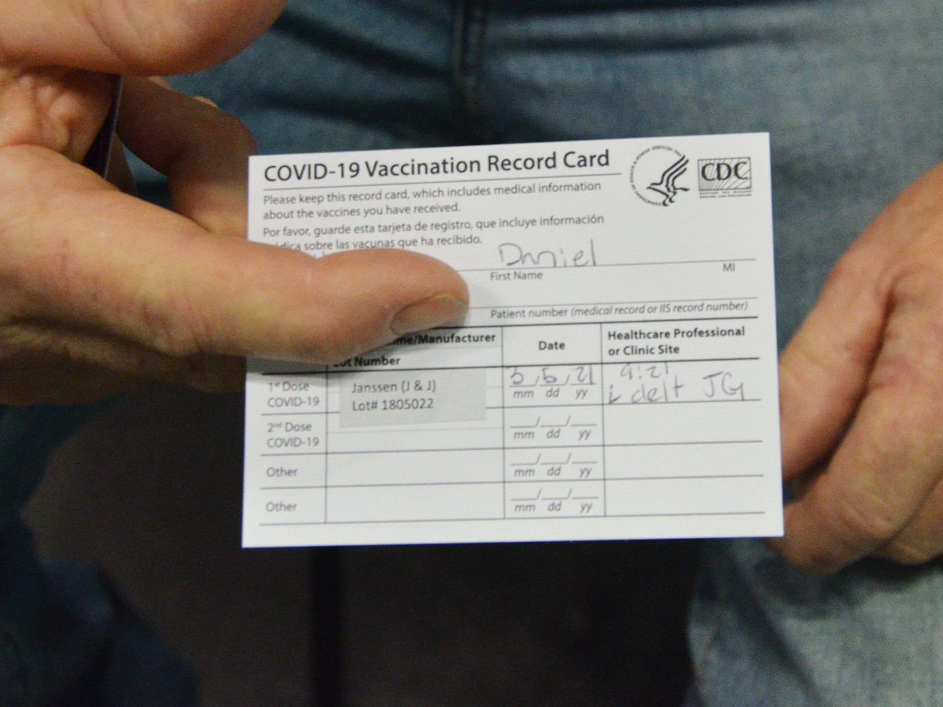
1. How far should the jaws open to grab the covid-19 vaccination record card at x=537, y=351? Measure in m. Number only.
0.103
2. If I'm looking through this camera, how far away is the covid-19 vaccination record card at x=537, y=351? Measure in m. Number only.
0.226
